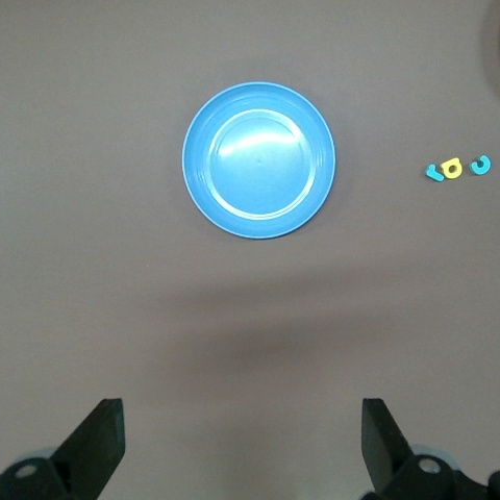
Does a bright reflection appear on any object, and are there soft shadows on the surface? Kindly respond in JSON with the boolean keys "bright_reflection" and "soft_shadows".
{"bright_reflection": true, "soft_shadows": true}
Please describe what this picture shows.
The picture shows a round blue plate and a few small, colourful letter-shaped pieces on a plain greyish-brown surface, with two dark gripper fingers visible at the bottom edge.
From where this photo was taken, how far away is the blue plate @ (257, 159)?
~539 millimeters
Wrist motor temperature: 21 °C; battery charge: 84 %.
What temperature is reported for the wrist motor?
The wrist motor temperature is reported as 21 °C.
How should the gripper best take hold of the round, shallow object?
Grasp it gently by the rim.
